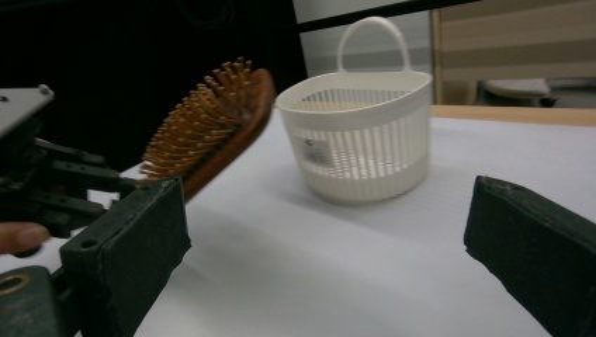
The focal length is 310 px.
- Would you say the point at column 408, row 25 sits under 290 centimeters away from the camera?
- yes
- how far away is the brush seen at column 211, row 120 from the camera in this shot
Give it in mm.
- 205 millimeters
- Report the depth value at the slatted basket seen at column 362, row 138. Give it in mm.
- 259 millimeters
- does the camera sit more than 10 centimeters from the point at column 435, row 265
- yes
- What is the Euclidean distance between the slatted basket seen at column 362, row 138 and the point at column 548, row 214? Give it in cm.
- 19.3 centimeters
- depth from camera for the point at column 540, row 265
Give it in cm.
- 6.9 centimeters
